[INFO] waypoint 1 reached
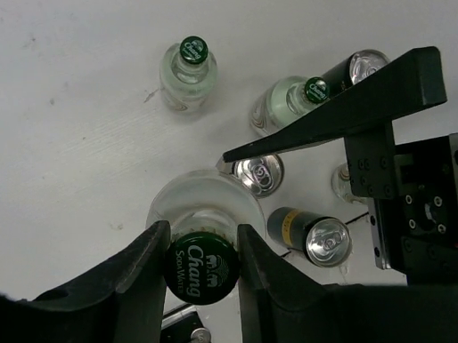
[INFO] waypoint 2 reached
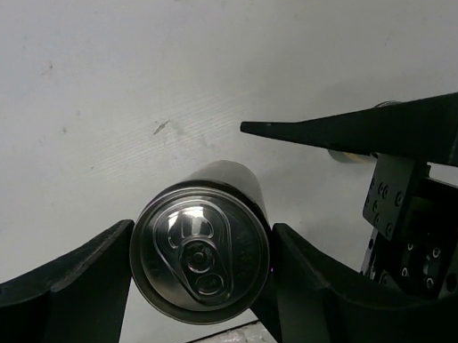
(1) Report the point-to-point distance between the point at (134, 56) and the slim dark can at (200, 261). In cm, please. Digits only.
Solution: 39.9
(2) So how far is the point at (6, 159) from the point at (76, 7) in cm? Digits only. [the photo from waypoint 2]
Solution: 22.7
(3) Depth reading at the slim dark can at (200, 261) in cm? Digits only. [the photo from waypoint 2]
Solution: 13.0
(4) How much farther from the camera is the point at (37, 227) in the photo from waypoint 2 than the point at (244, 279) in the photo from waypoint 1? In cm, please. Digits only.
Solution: 36.0
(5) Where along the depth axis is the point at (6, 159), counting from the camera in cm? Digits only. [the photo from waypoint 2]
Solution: 46.6
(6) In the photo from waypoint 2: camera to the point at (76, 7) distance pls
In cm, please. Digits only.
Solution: 46.4
